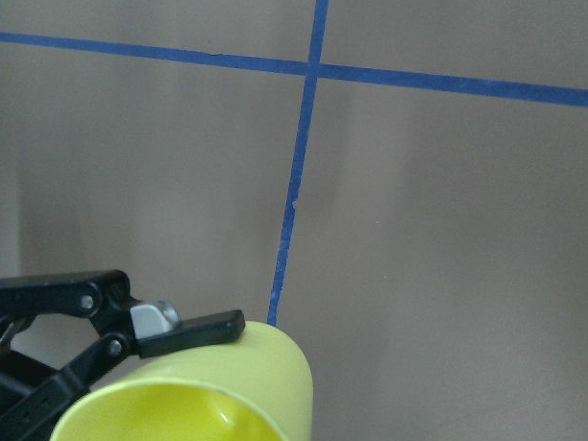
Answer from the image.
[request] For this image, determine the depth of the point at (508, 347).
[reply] 0.303 m
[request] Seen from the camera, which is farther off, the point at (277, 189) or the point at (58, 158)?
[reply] the point at (58, 158)
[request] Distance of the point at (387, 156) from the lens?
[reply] 0.320 m
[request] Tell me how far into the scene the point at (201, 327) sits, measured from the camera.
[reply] 0.169 m
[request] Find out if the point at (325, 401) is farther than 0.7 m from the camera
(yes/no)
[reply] no
